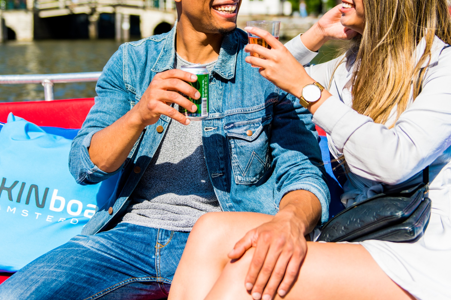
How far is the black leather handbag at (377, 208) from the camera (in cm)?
155.7
